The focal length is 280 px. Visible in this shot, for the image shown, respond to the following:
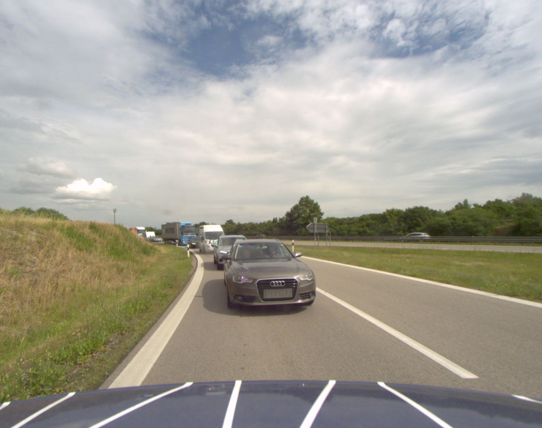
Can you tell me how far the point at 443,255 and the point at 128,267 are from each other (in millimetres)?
23100

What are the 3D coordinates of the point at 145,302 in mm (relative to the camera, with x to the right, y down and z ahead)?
(-3292, 2277, 6673)

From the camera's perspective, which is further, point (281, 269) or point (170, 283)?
point (170, 283)

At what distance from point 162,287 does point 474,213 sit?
5790cm

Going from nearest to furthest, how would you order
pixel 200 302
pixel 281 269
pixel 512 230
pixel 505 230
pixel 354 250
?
pixel 281 269
pixel 200 302
pixel 354 250
pixel 512 230
pixel 505 230

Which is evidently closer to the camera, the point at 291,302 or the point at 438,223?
the point at 291,302

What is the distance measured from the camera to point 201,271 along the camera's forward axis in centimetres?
1340

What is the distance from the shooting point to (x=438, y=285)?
8925 mm

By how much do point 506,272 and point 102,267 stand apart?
19539 mm

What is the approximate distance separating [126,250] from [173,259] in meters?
4.07

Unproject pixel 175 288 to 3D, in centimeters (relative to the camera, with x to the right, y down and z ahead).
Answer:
(-332, 254, 898)

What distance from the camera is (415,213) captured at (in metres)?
59.2

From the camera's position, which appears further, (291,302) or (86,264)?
(86,264)

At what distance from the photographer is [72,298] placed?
7.80 metres

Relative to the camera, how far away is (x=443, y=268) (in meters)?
15.8

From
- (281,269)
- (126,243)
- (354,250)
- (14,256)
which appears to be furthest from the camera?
(354,250)

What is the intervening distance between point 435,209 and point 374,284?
198 ft

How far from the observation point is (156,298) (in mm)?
6948

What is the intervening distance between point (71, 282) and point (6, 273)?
1753 mm

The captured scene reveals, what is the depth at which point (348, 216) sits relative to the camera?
7373 centimetres

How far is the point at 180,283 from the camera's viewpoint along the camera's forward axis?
9.81 meters

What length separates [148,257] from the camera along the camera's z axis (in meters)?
19.8

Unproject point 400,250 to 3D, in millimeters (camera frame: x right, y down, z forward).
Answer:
(11751, 3488, 27245)
